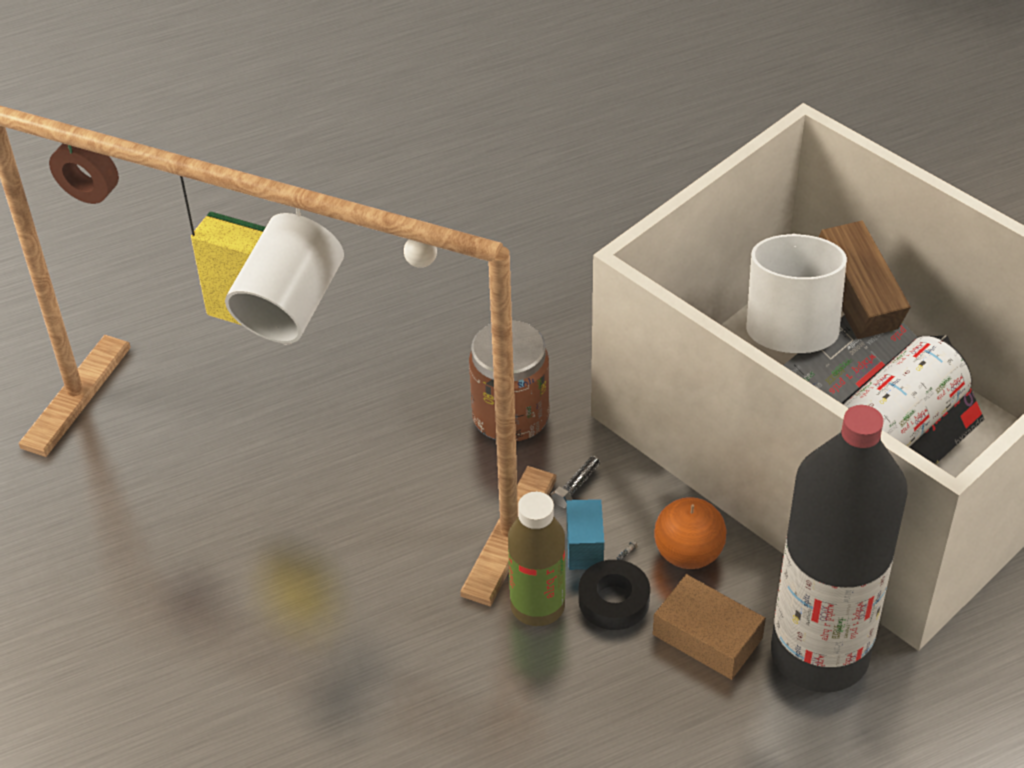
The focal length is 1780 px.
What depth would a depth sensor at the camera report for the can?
~1.6 metres

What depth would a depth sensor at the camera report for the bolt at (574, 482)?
~1.7 metres

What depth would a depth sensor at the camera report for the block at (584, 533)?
~1.6 metres

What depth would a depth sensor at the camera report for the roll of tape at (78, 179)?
~1.6 metres

